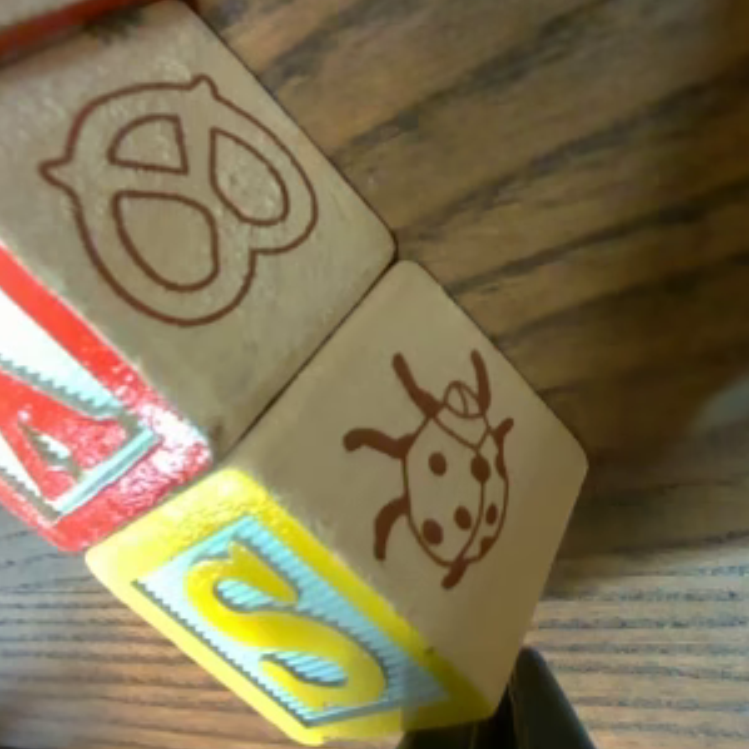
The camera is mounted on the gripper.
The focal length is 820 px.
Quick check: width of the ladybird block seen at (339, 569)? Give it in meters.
Maybe 0.040 meters.
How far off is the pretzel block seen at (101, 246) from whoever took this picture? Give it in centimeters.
Close to 5.8 centimeters.
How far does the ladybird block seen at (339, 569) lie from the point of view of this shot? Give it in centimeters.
6.3 centimeters or so.
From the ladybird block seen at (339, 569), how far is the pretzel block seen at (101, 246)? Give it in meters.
Around 0.029 meters.
